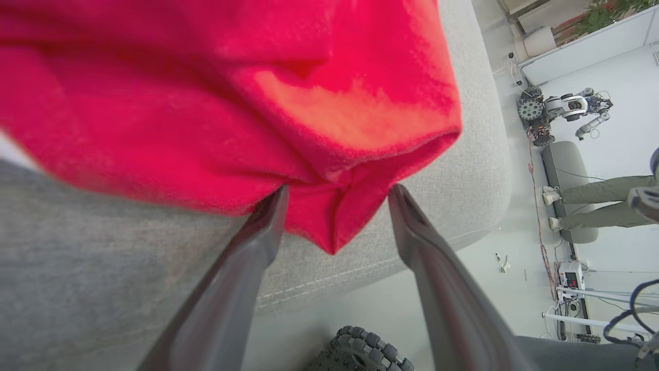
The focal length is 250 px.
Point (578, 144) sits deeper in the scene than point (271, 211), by 236 centimeters.
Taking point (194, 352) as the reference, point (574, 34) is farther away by 297 centimeters.
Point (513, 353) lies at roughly 5 centimeters from the camera.
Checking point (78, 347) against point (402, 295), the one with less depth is point (78, 347).
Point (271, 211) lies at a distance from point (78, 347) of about 7 centimeters.
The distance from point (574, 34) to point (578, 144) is 170 centimeters.
